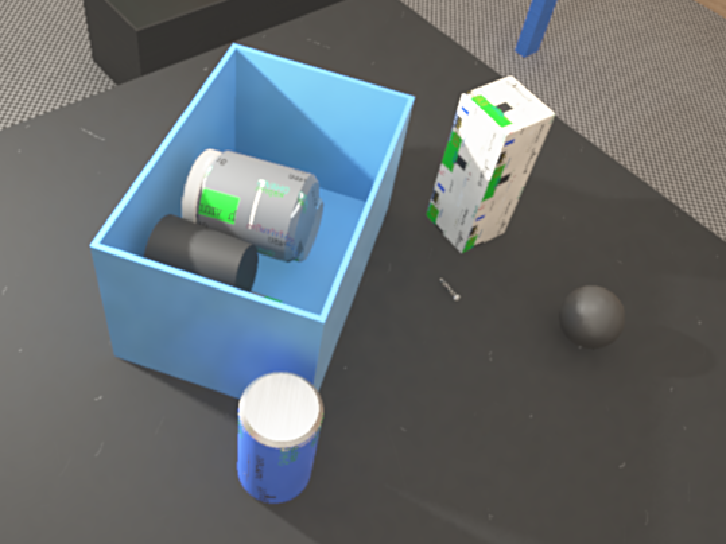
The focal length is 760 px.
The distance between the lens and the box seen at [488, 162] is 776 millimetres.
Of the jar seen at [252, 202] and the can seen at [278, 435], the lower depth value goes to the can.
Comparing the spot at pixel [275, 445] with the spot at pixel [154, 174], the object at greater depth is the spot at pixel [154, 174].
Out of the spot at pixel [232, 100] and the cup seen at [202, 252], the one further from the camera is the spot at pixel [232, 100].
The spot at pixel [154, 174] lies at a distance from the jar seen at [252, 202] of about 92 millimetres.
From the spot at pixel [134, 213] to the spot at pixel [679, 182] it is 2115 millimetres.
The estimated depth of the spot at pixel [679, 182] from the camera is 2391 millimetres.
